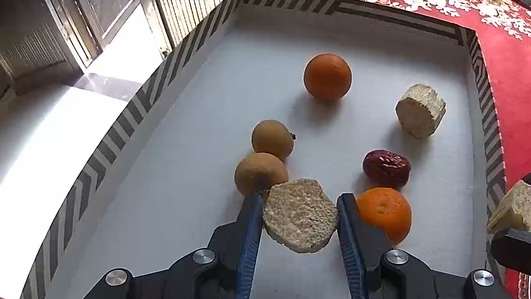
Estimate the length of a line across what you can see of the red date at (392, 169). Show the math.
Physical span ≈ 2.8 cm
Edge pixels: (362, 165), (410, 172)
Span in pixels = √((410 − 362)² + (172 − 165)²) = 49 px
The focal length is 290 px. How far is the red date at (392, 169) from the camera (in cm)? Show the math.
Distance = focal length × physical span ÷ span in pixels = 290 × 2.8 ÷ 49 = 16.6 cm
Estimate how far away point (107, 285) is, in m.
0.059
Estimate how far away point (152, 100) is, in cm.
18.6
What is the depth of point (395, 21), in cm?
23.5
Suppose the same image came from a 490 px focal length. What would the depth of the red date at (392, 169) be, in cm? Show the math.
Distance = focal length × physical span ÷ span in pixels = 490 × 2.8 ÷ 49 = 28.0 cm
